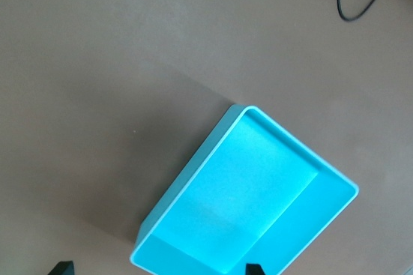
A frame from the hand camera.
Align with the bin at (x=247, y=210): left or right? right
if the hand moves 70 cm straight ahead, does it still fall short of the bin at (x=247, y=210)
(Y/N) N
